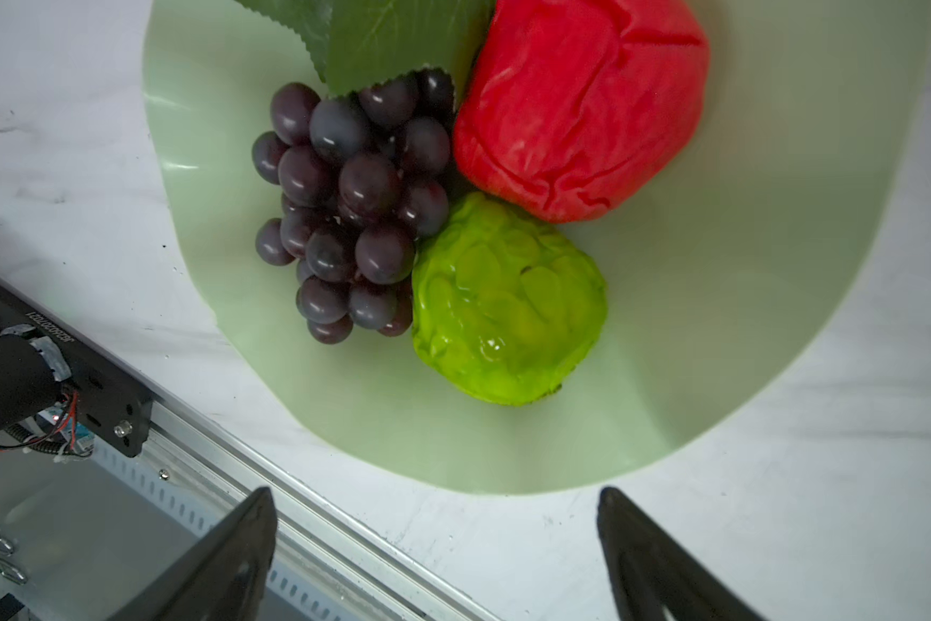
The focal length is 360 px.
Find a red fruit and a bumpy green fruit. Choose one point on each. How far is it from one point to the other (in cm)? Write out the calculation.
Red fruit: pixel (583, 103), depth: about 9.2 cm
Bumpy green fruit: pixel (509, 290), depth: about 10.6 cm
Difference across the image: about 4.7 cm
Depth difference = 10.6 - 9.2 = 1.4 cm
Straight-line distance = sqrt(difference across the image^2 + depth difference^2) = sqrt(4.7^2 + 1.4^2) = 4.9 cm
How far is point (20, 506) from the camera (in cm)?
40.3
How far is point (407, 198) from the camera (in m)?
0.113
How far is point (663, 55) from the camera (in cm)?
9.0
